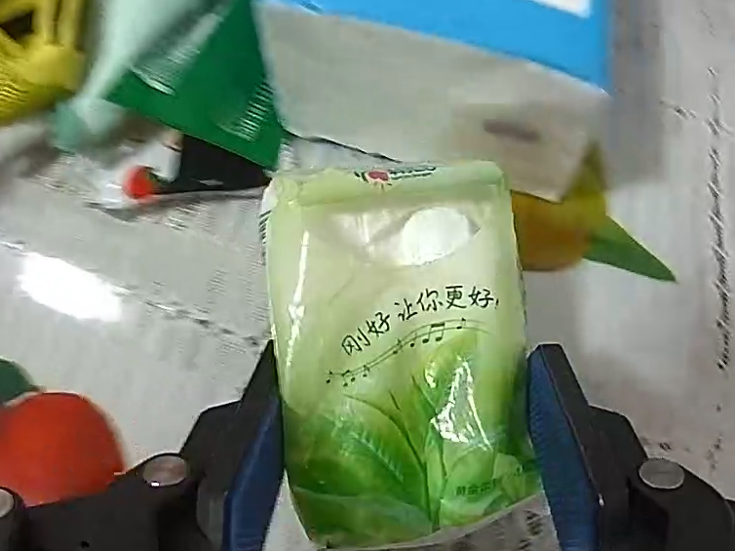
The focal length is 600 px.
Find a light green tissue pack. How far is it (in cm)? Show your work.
Position in the image: (394, 283)
Opposite edges: (278, 365), (524, 341)
Size in the image = sqrt((524 - 278)^2 + (365 - 341)^2) = 247 px
Physical size: about 4.3 cm
Distance = focal length * physical size / size in the image = 600 * 4.3 / 247 = 10.4 cm
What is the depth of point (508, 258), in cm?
10.8
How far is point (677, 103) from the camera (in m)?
0.20
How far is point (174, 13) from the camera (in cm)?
17.2
